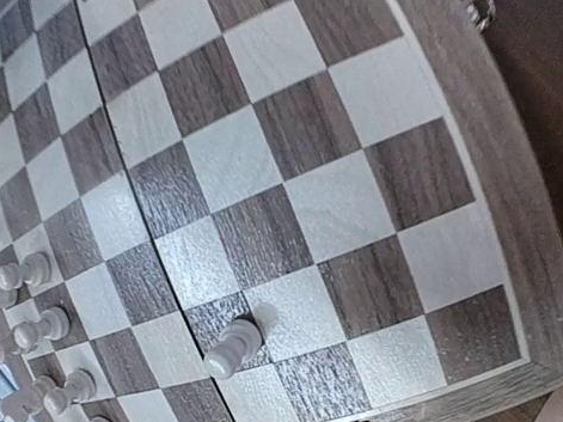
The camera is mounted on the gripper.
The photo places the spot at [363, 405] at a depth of six inches.
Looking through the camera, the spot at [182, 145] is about six inches away.
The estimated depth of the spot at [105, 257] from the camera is six inches.
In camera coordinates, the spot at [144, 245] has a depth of six inches.
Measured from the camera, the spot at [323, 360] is six inches away.
